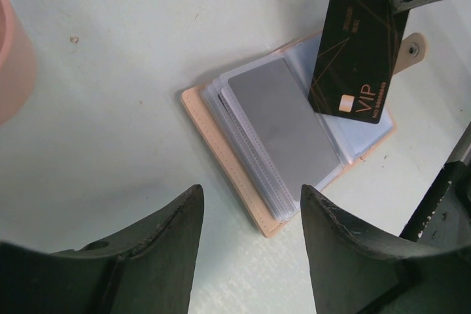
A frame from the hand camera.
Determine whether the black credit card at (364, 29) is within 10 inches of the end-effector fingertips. Yes.
